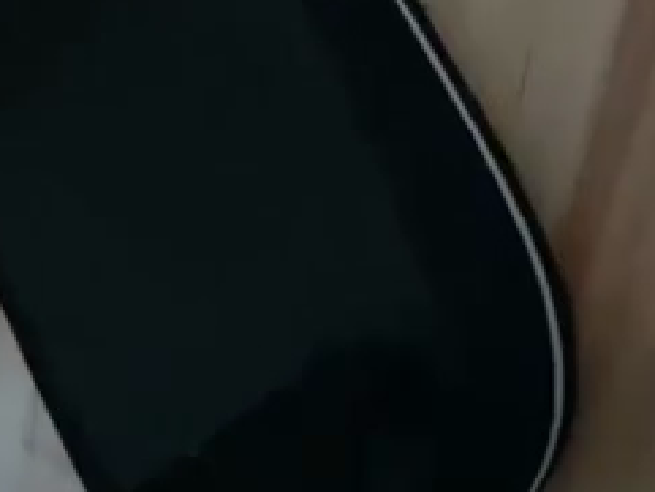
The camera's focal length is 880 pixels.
closer to camera (the spot at (640, 91) vs the spot at (229, 101)): the spot at (640, 91)
the spot at (398, 237) depth (from camera): 12.3 cm
the spot at (262, 485) camera depth: 7.0 cm
